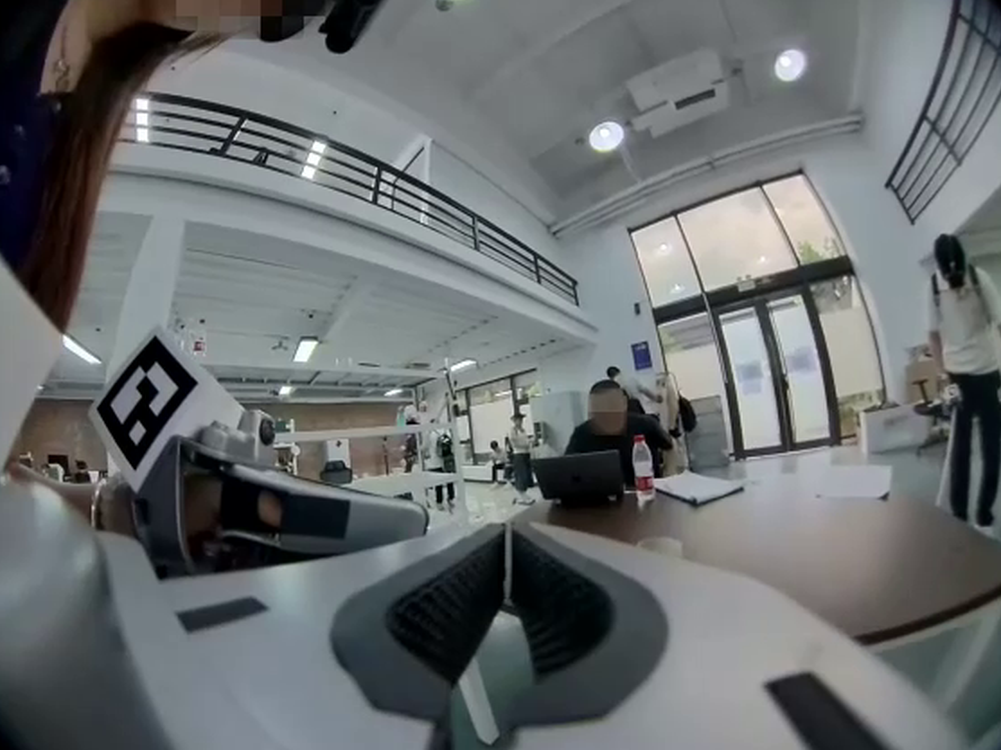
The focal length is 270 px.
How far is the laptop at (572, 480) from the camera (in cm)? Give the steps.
Physical size ≈ 29.1 cm
Endpoints: (538, 484), (622, 475)
Apparent size = sqrt((622 - 538)^2 + (484 - 475)^2) = 84 px
Depth = focal length * physical size / apparent size = 270 * 29.1 / 84 = 93.5 cm
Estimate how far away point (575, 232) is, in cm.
470.0
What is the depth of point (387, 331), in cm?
346.1
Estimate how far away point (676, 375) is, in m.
3.930
